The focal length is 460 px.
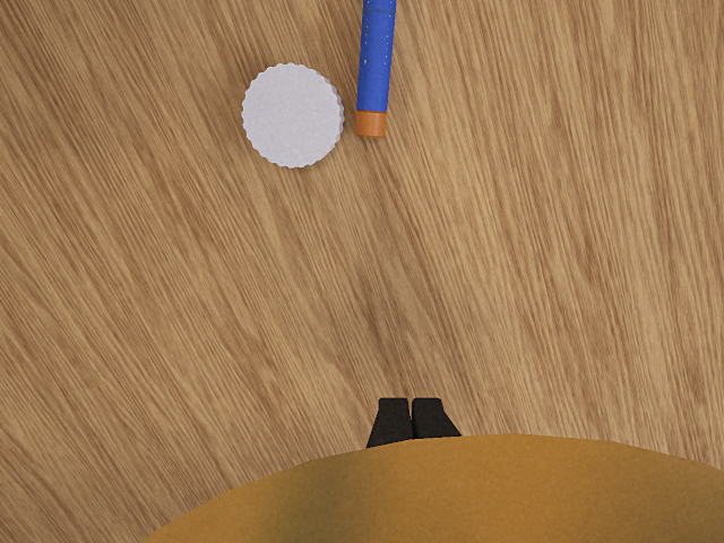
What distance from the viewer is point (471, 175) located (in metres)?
0.24

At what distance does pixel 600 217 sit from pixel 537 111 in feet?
0.22

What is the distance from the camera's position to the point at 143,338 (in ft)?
0.92

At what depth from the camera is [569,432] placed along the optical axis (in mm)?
288

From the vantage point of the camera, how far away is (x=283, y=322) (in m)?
0.27

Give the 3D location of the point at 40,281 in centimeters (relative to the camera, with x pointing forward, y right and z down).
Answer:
(27.0, -18.9, 0.6)

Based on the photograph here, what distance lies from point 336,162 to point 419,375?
135mm

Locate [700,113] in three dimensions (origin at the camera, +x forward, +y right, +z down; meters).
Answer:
(0.223, 0.164, -0.077)

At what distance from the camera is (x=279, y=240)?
25.4cm

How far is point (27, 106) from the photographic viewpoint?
237 mm

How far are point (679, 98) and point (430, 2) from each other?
12.8cm

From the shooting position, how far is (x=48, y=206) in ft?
0.83

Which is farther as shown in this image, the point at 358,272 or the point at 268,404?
the point at 268,404

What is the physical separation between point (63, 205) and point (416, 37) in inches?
8.17

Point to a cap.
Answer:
[292, 114]

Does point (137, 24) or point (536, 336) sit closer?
point (137, 24)

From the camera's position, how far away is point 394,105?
228 millimetres

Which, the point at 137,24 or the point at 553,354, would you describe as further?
the point at 553,354
